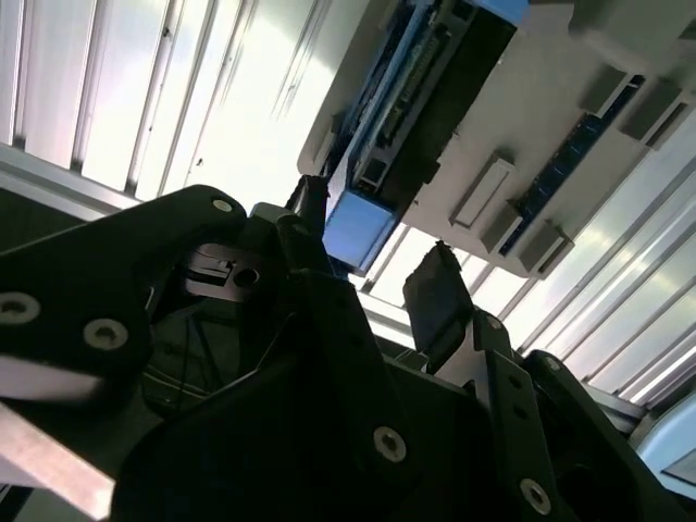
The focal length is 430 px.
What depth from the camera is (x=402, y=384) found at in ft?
0.29

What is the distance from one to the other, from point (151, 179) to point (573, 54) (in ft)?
0.97

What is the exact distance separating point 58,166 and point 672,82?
0.42 m

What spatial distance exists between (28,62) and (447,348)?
31.7cm

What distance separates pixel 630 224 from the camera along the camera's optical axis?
1.080 ft

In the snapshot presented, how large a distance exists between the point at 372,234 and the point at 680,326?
0.37m

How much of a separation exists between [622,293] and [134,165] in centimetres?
40.2

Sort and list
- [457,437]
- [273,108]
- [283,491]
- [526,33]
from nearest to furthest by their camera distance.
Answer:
[283,491] < [457,437] < [526,33] < [273,108]

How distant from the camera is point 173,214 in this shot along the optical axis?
0.09 meters

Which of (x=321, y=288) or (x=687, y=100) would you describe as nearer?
(x=321, y=288)

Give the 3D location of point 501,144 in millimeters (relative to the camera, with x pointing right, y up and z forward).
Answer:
(105, 77, 290)

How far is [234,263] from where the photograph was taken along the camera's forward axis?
0.343 ft

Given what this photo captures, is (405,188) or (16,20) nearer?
(405,188)

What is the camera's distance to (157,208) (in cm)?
9.2

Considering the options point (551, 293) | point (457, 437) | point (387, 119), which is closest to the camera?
point (457, 437)

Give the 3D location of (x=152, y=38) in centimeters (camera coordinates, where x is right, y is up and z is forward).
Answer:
(-12.1, 13.8, 26.7)

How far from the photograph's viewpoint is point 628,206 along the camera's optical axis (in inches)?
12.65

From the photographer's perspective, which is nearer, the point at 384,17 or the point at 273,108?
the point at 384,17

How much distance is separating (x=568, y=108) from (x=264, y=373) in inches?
11.12

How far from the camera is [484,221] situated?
0.32 metres

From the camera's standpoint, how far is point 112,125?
0.966ft

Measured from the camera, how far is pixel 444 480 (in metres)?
0.07

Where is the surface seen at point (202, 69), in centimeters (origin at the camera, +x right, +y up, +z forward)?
(-9.2, 12.2, 27.6)
